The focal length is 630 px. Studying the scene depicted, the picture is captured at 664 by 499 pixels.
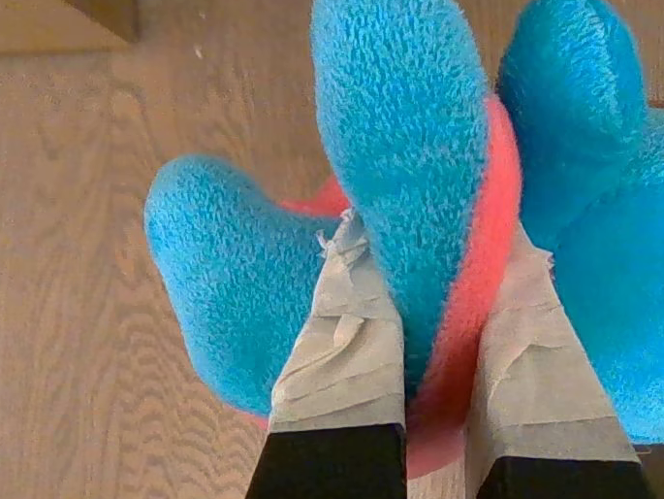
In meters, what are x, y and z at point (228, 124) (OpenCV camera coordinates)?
(-0.090, -0.110, 0.558)

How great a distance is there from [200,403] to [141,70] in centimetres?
30.1

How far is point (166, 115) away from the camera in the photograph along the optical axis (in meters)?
0.56

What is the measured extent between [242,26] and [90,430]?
0.39m

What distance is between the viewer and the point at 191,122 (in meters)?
0.56

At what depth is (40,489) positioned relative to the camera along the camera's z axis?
0.60 m

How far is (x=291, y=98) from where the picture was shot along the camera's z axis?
1.817 ft

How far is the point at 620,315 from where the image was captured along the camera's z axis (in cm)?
13.2

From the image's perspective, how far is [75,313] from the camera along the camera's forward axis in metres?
0.58

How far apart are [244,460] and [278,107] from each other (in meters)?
0.32

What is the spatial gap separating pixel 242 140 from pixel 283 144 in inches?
1.42

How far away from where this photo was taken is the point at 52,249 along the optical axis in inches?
22.67

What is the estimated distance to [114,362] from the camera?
58.1 cm

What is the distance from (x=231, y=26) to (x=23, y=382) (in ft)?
1.22

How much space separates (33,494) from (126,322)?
0.19 m

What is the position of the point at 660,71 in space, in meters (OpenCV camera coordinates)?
(0.287, -0.156, 0.532)

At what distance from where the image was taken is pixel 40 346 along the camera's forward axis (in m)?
0.58

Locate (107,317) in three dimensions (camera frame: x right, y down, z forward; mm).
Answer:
(-202, 61, 578)
